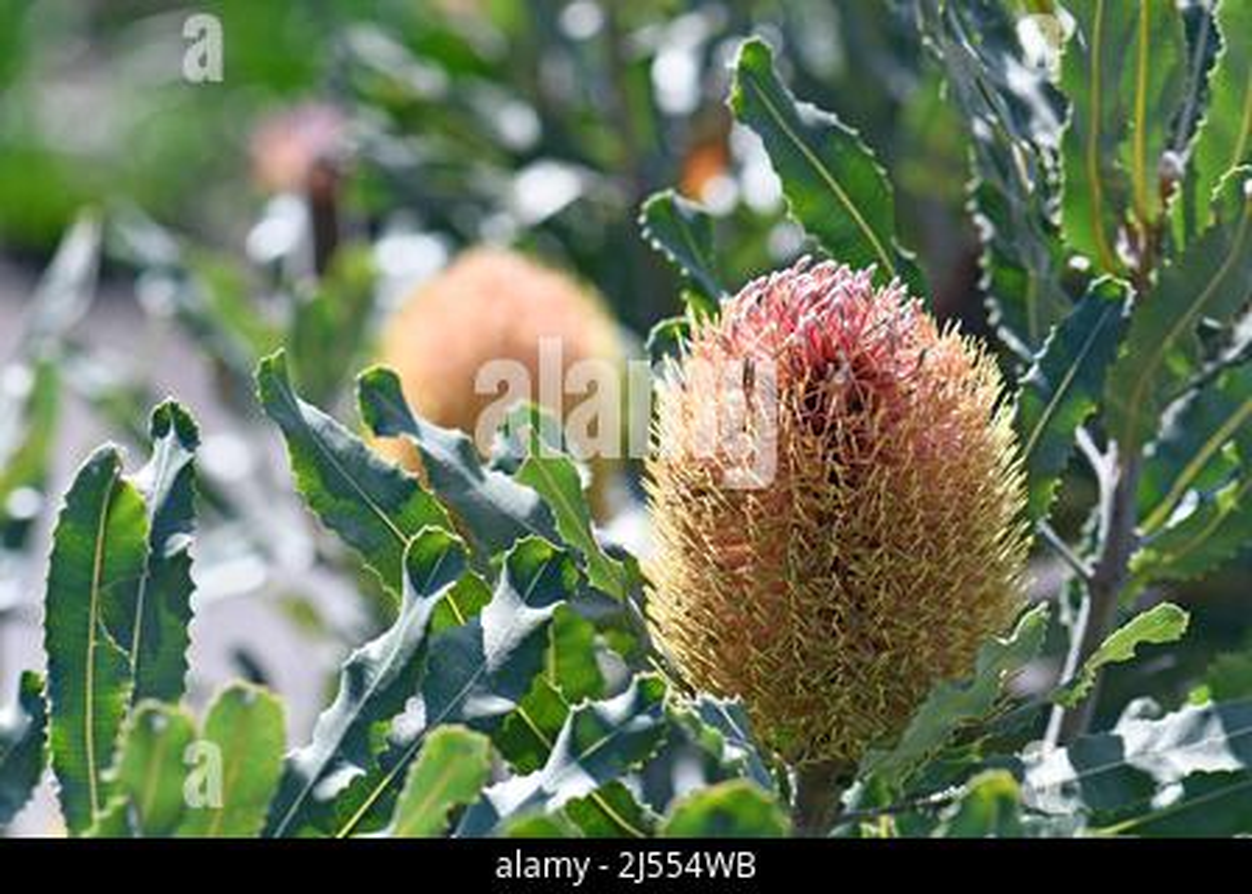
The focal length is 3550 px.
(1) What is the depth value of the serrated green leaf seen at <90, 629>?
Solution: about 78.6 cm
